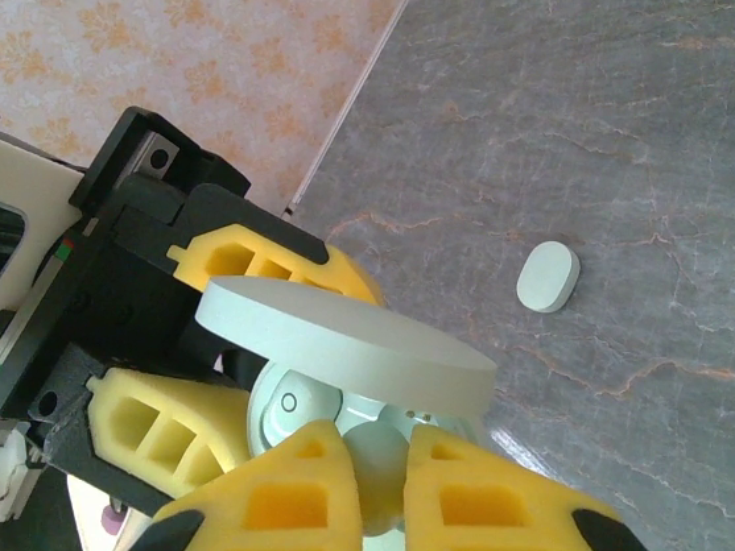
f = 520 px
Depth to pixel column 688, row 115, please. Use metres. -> 0.387 m.
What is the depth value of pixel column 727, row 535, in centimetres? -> 31.8 cm.
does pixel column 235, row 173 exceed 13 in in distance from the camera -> No.
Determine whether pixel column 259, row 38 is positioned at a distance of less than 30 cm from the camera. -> No.
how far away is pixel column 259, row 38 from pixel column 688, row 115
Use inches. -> 20.6 in.
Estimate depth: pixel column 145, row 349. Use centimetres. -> 15.8 cm.
